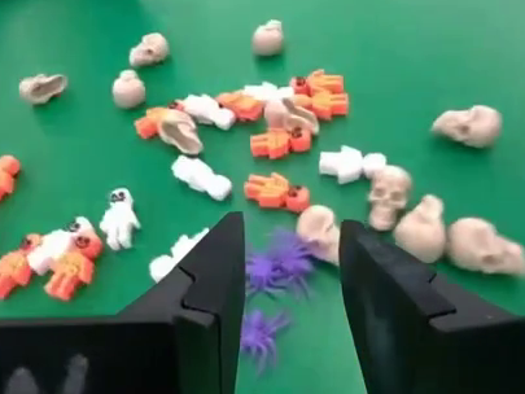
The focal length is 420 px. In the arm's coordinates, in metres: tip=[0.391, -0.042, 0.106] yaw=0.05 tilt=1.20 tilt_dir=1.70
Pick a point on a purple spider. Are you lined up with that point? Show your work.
Purple spider: at (257, 344)
Where the gripper would land if lowered vertically: (320, 380)
Offset right in the picture ≈ -0.026 m
Offset up in the picture ≈ 0.016 m
Picture right, in the arm's axes = (cos(yaw), sin(yaw)) = (cos(0.05), sin(0.05)) = (0.999, 0.050)
Picture up, in the arm's axes = (-sin(yaw), cos(yaw)) = (-0.050, 0.999)
Move = offset right * picture right + offset up * picture up = -0.026 * (0.999, 0.050) + 0.016 * (-0.050, 0.999) = (-0.027, 0.015) m
Goal = tip + move = (0.391, -0.042) + (-0.027, 0.015) = (0.364, -0.027) m
Length of the move = sqrt((-0.027)^2 + 0.015^2) = 0.031 m
Lined up (within 0.02 m)? 0.031 >= 0.02, so no
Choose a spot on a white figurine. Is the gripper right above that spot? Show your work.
White figurine: at (118, 222)
Where the gripper would land if lowered vertically: (320, 380)
Offset right in the picture ≈ -0.097 m
Offset up in the picture ≈ 0.077 m
Picture right, in the arm's axes = (cos(yaw), sin(yaw)) = (cos(0.05), sin(0.05)) = (0.999, 0.050)
Picture up, in the arm's axes = (-sin(yaw), cos(yaw)) = (-0.050, 0.999)
Move = offset right * picture right + offset up * picture up = -0.097 * (0.999, 0.050) + 0.077 * (-0.050, 0.999) = (-0.101, 0.072) m
Goal = tip + move = (0.391, -0.042) + (-0.101, 0.072) = (0.290, 0.030) m
Length of the move = sqrt((-0.101)^2 + 0.072^2) = 0.124 m
Lined up (within 0.02 m)? 0.124 >= 0.02, so no
